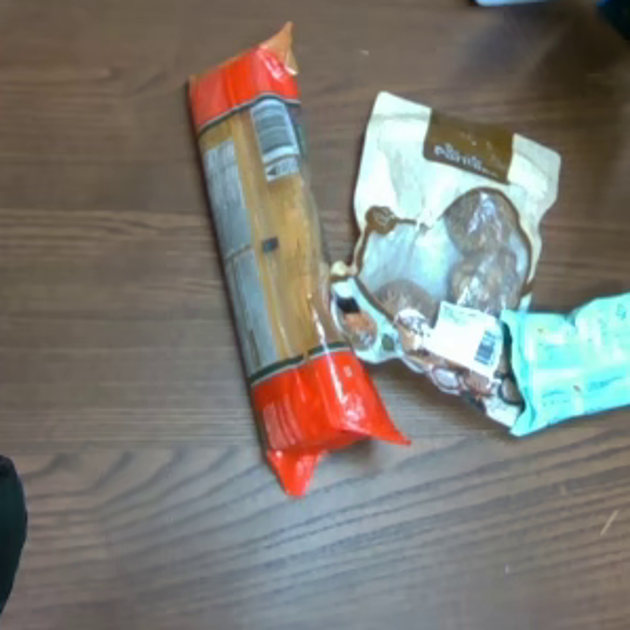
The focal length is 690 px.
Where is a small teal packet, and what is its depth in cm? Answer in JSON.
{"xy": [586, 352], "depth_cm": 45.9}
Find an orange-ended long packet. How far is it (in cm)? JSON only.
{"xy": [315, 395], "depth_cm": 38.9}
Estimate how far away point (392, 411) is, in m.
0.446
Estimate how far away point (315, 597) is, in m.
0.394
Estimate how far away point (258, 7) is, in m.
0.559
